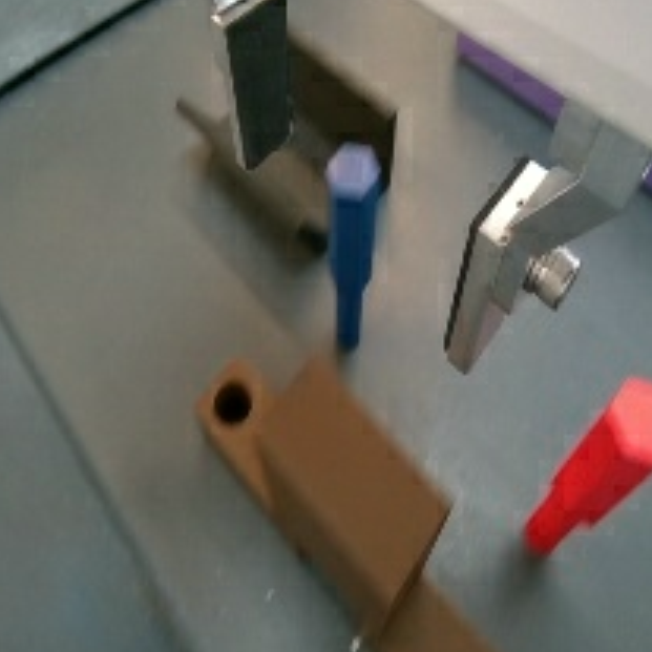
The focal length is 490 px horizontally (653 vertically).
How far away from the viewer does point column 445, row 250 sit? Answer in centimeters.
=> around 31.9cm
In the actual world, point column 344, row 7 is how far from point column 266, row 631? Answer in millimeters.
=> around 378mm
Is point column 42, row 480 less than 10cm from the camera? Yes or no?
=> no
